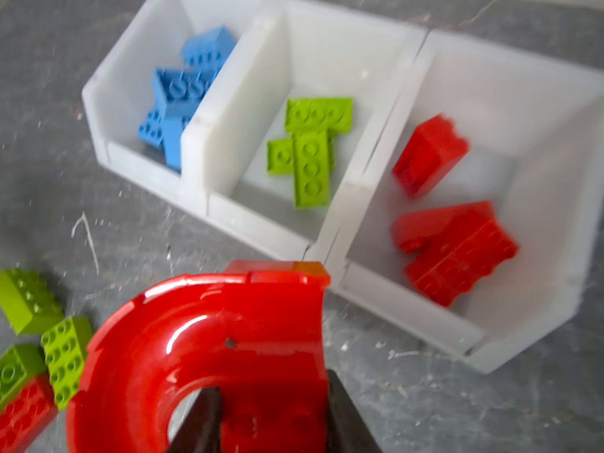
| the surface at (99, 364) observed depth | 7.3 cm |
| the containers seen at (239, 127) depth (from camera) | 22.1 cm |
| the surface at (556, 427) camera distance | 20.2 cm |
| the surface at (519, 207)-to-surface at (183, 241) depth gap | 3.6 cm |
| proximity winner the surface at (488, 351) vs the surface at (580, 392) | The surface at (488, 351) |
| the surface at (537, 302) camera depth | 16.0 cm |
